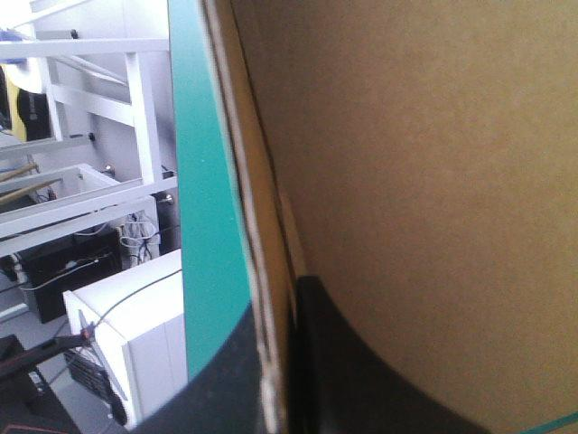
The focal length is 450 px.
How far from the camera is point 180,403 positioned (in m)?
0.067

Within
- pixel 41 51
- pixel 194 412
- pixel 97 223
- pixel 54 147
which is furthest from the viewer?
pixel 54 147

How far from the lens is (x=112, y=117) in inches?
78.61

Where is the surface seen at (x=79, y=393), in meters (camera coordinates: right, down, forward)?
(-0.853, 0.827, 1.875)

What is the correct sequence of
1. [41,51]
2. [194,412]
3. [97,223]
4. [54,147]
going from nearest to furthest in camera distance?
[194,412] → [41,51] → [97,223] → [54,147]

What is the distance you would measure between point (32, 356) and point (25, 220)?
1.578ft

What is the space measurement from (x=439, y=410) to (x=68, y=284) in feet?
7.714

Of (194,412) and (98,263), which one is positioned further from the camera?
(98,263)

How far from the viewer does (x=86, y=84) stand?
7.486ft

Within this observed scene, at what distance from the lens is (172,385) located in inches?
62.74

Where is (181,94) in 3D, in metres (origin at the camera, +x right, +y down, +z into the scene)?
(-0.103, -0.100, 0.445)

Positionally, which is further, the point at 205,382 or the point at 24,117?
the point at 24,117

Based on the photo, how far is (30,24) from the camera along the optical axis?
1955 mm

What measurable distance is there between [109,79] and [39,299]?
3.487ft

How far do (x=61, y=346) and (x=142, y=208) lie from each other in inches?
25.39

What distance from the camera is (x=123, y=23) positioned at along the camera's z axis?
1.919 meters

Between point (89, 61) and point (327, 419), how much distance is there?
2.448m

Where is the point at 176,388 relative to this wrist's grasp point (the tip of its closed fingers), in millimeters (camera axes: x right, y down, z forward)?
(-391, 661, 1491)

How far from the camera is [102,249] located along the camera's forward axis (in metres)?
2.068

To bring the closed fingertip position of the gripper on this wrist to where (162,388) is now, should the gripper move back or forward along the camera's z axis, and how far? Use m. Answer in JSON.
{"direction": "forward", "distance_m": 1.440}

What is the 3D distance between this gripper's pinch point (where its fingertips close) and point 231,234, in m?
0.339

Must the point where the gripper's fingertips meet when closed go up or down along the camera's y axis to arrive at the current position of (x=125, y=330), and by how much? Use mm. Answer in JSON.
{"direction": "down", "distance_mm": 411}

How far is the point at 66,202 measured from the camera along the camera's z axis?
5.796 feet

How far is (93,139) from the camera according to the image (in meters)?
2.494

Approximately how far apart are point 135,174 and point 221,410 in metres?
2.319

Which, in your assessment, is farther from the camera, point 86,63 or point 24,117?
point 24,117

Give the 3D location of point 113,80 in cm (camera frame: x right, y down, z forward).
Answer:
(-78.5, -52.0, 205.3)
